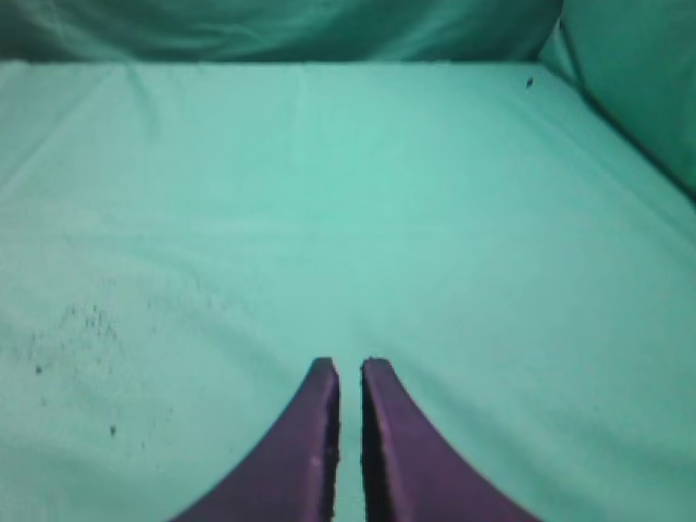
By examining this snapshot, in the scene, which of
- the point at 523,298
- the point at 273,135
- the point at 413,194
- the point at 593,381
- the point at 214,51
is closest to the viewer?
the point at 593,381

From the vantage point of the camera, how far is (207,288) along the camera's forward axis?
1.076 ft

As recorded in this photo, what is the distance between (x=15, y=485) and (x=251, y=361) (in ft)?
0.37

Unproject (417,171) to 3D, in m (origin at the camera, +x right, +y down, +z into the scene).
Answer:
(0.055, -0.058, 0.442)

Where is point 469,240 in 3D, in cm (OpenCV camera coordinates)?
(8.2, 0.0, 36.8)

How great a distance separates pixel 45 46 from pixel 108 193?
38.6 cm

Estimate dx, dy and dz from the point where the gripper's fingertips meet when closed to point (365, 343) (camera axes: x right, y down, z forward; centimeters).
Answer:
(1.0, 3.1, 17.2)

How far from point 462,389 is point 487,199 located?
7.15 inches

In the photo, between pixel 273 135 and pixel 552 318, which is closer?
pixel 552 318

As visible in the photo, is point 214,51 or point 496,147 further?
point 214,51

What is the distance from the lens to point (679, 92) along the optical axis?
1.395 ft

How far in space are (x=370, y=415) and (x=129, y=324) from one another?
24.8cm

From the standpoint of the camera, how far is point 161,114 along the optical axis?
53.0 centimetres

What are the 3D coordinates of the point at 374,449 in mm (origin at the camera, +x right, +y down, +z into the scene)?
(4, 34, 89)

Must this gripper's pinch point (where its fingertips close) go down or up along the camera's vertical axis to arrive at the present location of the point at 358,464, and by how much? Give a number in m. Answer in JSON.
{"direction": "down", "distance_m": 0.074}

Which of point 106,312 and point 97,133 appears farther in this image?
point 97,133

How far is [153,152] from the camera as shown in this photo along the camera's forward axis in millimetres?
468

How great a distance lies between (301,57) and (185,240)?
390 millimetres

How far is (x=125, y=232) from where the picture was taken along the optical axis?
1.231 ft

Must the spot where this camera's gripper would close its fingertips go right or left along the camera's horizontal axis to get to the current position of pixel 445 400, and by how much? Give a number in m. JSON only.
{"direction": "right", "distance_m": 0.048}

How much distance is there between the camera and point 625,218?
391 mm

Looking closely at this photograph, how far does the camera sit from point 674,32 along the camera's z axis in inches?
16.87

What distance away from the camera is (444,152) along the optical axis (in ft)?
1.53

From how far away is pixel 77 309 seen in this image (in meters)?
0.32

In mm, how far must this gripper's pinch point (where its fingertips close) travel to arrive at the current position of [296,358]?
170

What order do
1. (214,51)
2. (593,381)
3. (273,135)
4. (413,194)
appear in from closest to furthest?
(593,381) < (413,194) < (273,135) < (214,51)

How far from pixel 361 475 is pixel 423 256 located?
6.23 inches
